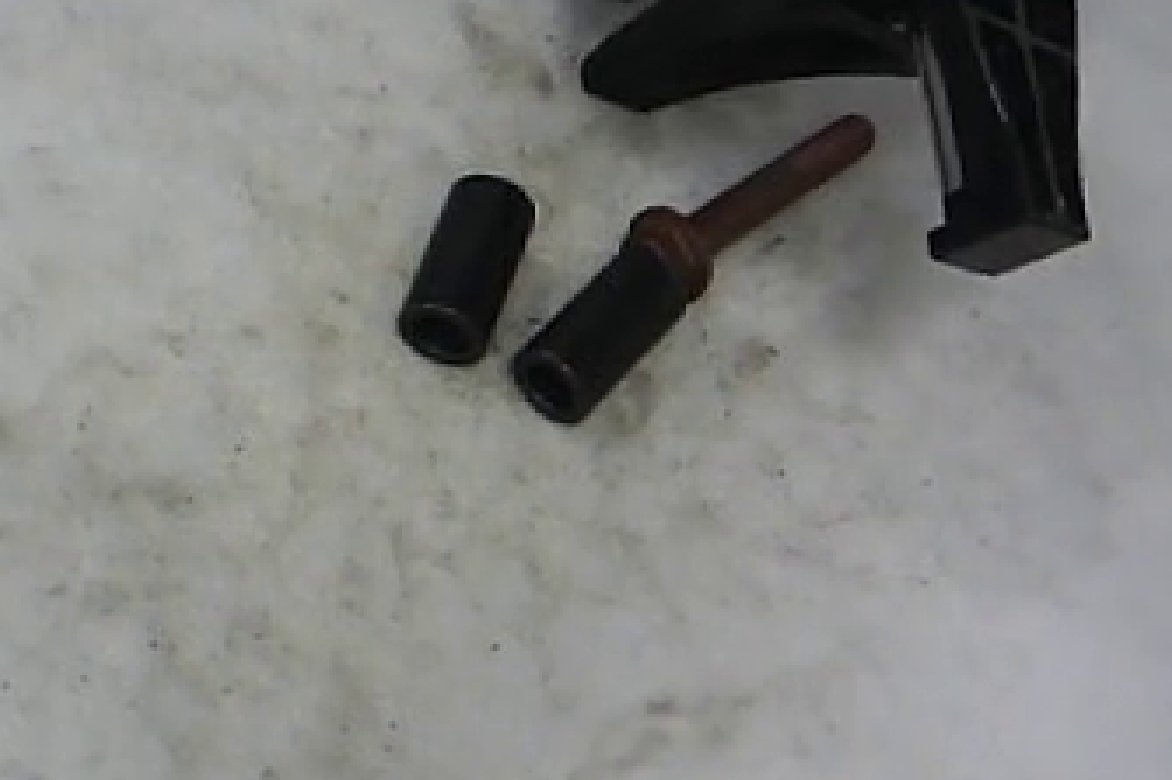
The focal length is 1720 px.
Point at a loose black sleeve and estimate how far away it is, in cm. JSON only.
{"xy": [456, 274], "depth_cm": 31.9}
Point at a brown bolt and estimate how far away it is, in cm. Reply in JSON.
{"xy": [781, 176], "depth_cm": 36.1}
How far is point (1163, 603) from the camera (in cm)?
35.2
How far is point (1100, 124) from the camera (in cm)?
40.5
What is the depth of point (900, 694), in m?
0.33
